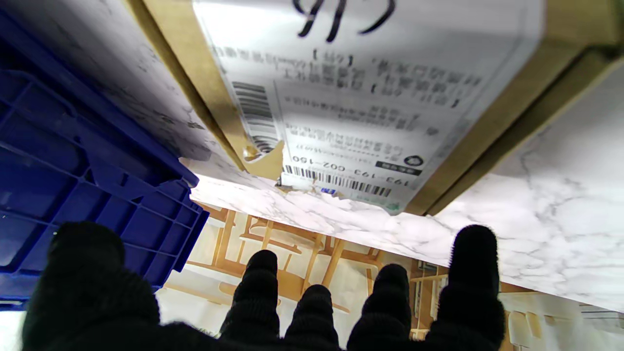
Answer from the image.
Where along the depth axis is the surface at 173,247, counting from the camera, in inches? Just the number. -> 9.7
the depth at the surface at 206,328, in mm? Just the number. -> 576
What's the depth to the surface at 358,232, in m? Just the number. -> 0.355
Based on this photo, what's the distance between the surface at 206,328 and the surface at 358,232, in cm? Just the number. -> 43.8
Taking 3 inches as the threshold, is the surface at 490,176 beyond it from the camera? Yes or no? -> yes
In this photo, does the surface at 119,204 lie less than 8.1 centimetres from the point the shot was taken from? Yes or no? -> no
